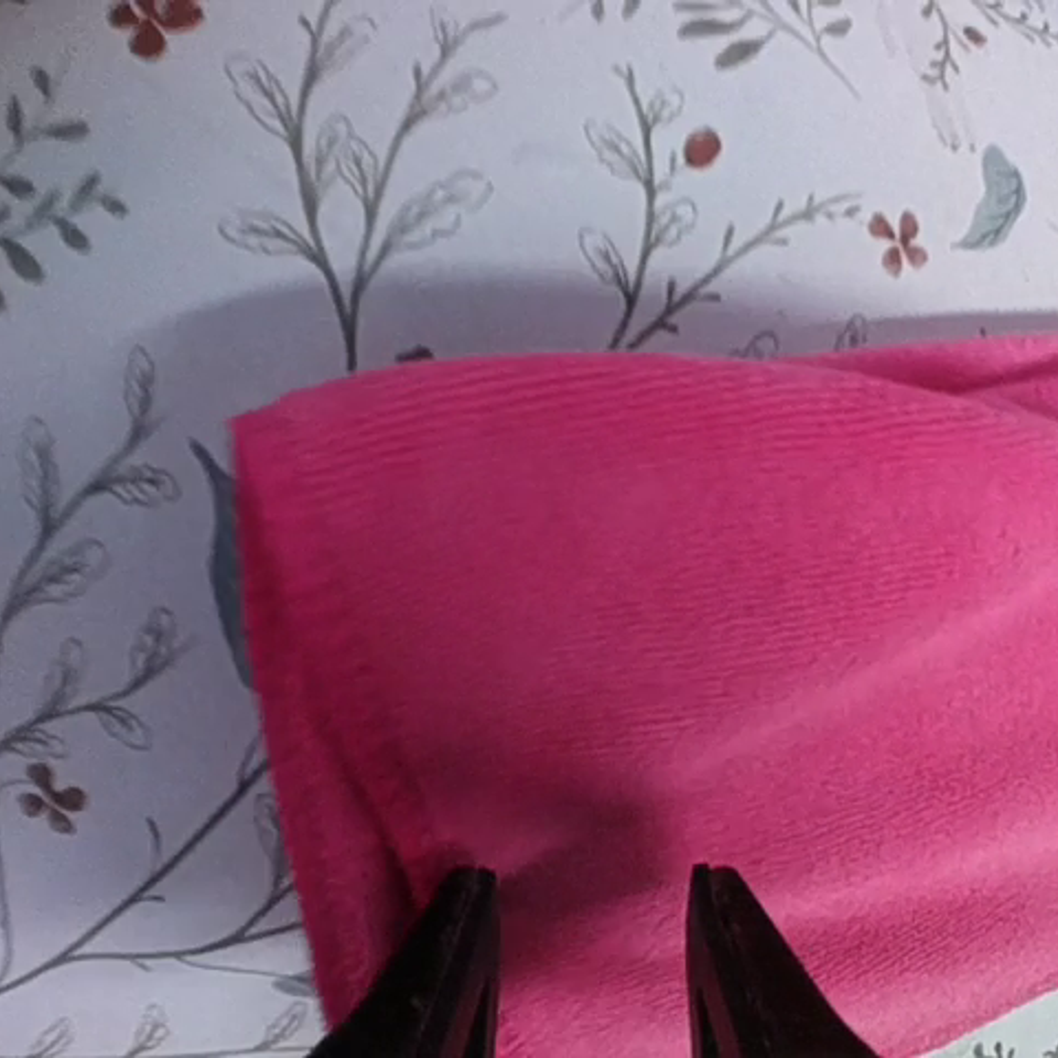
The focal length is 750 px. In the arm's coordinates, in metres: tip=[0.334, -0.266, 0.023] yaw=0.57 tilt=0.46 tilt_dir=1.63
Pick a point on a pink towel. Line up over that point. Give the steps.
Pink towel: pixel (918, 638)
Going straight down, the gripper lands at: (584, 881)
Gap right in the picture ≈ 0.049 m
Gap up in the picture ≈ 0.034 m
Picture right, in the arm's axes = (cos(yaw), sin(yaw)) = (cos(0.57), sin(0.57)) = (0.842, 0.540)
Picture up, in the arm's axes = (-sin(yaw), cos(yaw)) = (-0.540, 0.842)
Move = gap right × picture right + gap up × picture up = 0.049 × (0.842, 0.540) + 0.034 × (-0.540, 0.842) = (0.023, 0.055) m
Target = tip + move = (0.334, -0.266) + (0.023, 0.055) = (0.357, -0.211) m
Length of the move = √(0.023² + 0.055²) = 0.060 m
Lined up before moving (within 0.02 m)? 0.060 ≥ 0.02, so no
